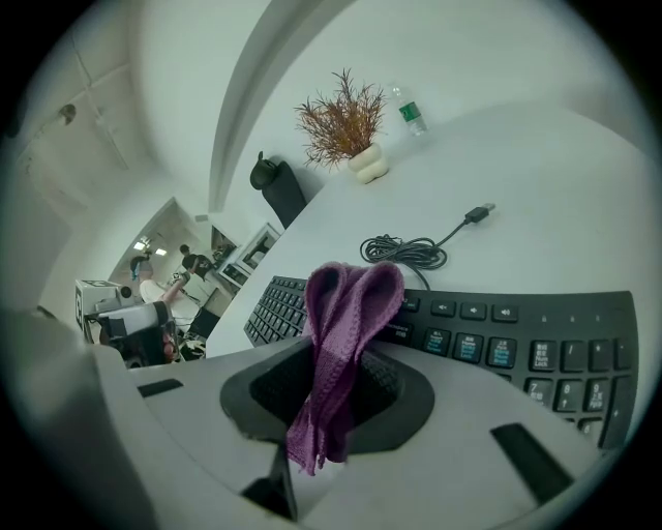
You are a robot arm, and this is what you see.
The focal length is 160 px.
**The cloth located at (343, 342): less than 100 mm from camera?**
yes

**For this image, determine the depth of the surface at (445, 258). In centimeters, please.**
12.2 cm

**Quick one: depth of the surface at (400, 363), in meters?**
0.064 m

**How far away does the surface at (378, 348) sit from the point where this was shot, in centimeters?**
8.1 cm

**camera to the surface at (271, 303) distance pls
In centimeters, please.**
25.0 cm

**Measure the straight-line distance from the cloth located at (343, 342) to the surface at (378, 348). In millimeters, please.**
20 mm

